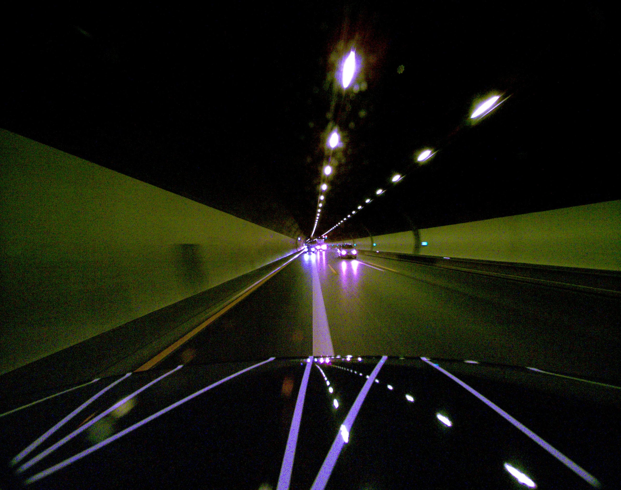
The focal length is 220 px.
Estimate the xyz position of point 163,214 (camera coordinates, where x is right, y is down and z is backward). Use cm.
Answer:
(-391, -86, -575)

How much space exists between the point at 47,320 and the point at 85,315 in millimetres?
502

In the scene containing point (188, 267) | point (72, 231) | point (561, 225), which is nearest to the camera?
point (72, 231)

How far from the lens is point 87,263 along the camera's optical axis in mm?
3875

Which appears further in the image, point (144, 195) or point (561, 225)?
point (561, 225)

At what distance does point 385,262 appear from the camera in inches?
748

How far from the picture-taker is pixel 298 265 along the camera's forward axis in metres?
17.7

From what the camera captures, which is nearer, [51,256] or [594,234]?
[51,256]

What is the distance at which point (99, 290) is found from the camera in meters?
3.99

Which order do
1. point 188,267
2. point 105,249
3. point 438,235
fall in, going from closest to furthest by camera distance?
point 105,249 < point 188,267 < point 438,235

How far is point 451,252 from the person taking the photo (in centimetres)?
2010

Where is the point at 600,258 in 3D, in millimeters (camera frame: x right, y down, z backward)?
(12787, 483, -9647)

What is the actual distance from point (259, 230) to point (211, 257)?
297 inches

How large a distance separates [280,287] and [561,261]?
14.3 m

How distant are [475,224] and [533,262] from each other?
16.4ft

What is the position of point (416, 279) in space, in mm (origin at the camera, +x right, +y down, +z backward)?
(4746, 1474, -9928)

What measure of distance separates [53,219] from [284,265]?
572 inches

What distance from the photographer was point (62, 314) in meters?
3.33

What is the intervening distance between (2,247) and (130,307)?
2131 mm

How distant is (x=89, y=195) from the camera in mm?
3852

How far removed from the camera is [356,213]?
39.0 m

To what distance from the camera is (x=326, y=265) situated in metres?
17.7

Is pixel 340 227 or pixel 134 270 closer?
pixel 134 270
